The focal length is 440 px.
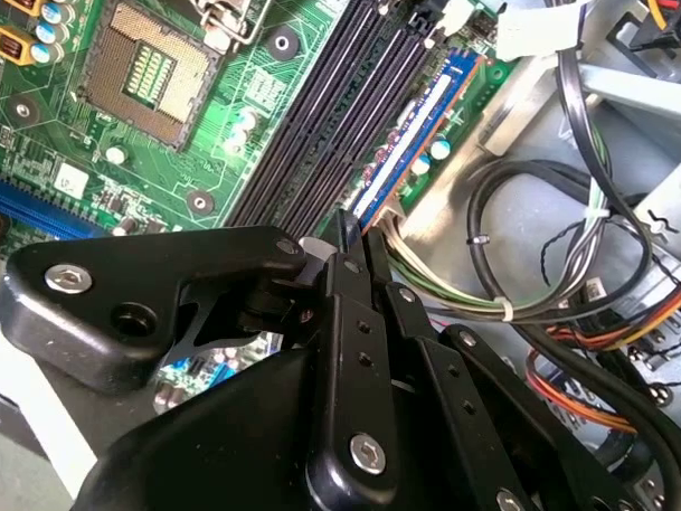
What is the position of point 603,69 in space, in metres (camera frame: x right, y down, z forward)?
(0.084, -0.060, 0.141)

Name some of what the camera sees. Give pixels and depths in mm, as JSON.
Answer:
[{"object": "ram", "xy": [415, 142], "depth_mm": 153}]

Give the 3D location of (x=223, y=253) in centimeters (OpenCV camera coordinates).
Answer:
(-2.6, 0.0, 9.7)

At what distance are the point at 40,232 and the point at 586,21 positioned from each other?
0.243 meters

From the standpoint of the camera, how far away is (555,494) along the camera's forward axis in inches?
3.18

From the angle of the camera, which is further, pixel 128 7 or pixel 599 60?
pixel 599 60

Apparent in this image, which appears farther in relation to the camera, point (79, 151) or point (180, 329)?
point (79, 151)

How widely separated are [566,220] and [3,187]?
0.253 m

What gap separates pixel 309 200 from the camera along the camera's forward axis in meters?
0.188

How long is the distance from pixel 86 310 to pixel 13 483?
17.5 centimetres

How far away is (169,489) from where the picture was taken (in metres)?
0.052

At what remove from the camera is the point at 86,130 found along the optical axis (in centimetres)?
17.4

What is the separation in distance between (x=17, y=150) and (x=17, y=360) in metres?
0.150

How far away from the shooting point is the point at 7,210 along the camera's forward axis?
182 mm

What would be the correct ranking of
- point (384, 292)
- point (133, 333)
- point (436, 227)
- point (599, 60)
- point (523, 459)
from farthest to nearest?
point (436, 227)
point (599, 60)
point (384, 292)
point (523, 459)
point (133, 333)

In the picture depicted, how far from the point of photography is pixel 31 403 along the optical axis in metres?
0.065

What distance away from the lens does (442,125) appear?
17.8 centimetres

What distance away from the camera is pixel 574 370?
18.2 cm
